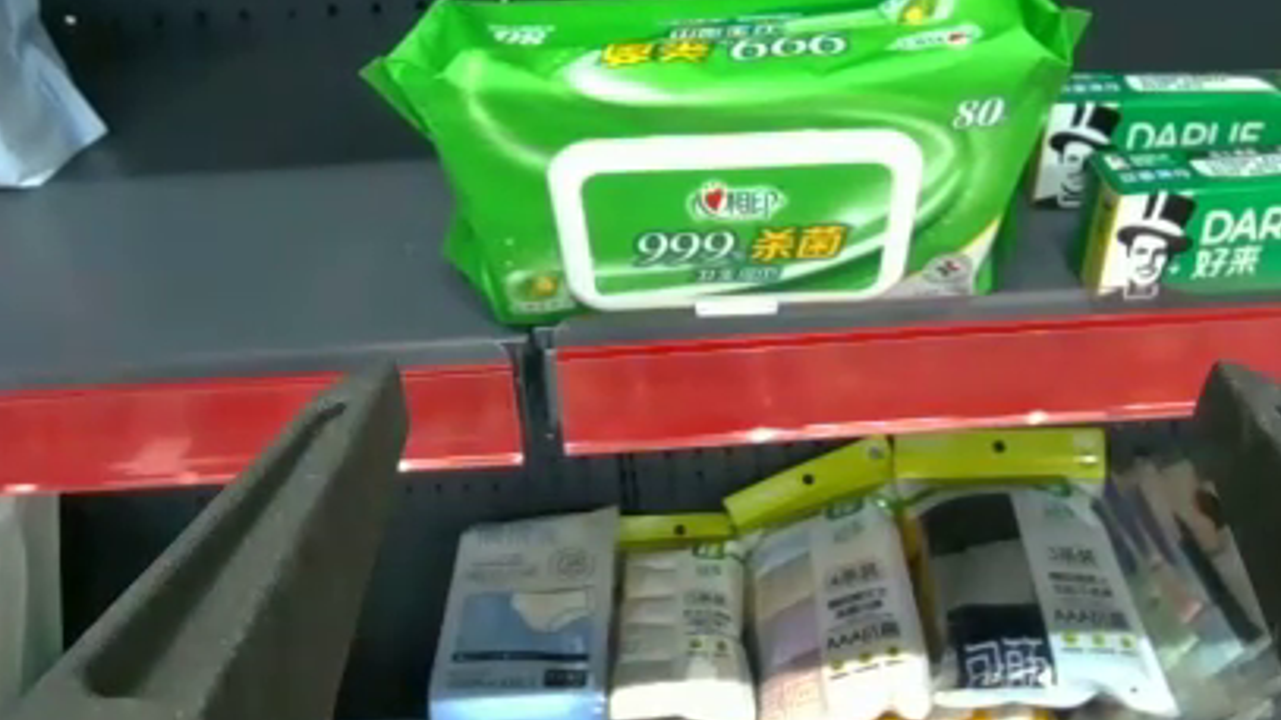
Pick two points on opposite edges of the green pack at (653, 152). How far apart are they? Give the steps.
Physical size ≈ 18.6 cm
Opposite edges: (444, 165), (1041, 128)
Size in the image = √((1041 − 444)² + (165 − 128)²) = 598 px
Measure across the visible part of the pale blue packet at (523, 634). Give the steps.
Physical size ≈ 11.7 cm
Opposite edges: (442, 630), (605, 639)
Size in the image = √((605 − 442)² + (639 − 630)²) = 163 px
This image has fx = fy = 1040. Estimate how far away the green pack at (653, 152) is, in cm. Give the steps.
Depth = focal length × physical size ÷ size in the image = 1040 × 18.6 ÷ 598 = 32.3 cm
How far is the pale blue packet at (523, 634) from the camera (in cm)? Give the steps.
Depth = focal length × physical size ÷ size in the image = 1040 × 11.7 ÷ 163 = 74.7 cm
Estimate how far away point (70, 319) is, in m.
0.412
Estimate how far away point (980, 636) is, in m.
0.649
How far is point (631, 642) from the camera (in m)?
0.730
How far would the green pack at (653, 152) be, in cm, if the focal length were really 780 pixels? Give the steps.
Depth = focal length × physical size ÷ size in the image = 780 × 18.6 ÷ 598 = 24.3 cm
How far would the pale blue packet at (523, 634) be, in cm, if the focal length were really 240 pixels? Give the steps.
Depth = focal length × physical size ÷ size in the image = 240 × 11.7 ÷ 163 = 17.2 cm
